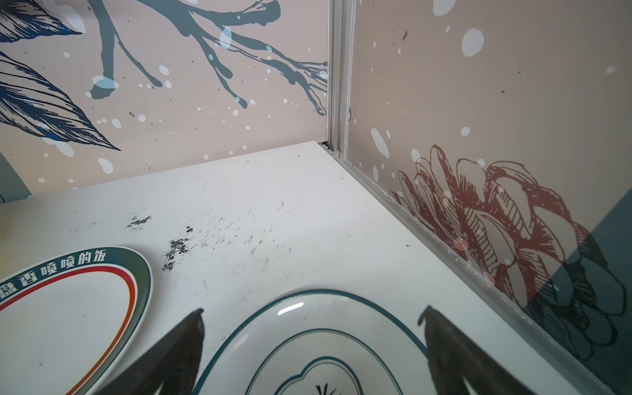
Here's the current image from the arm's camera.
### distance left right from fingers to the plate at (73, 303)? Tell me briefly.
From here, 24.0 cm to the left.

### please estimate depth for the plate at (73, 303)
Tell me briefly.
Maybe 22.2 cm.

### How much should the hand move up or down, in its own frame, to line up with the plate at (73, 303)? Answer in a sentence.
Move the gripper 10.4 cm down.

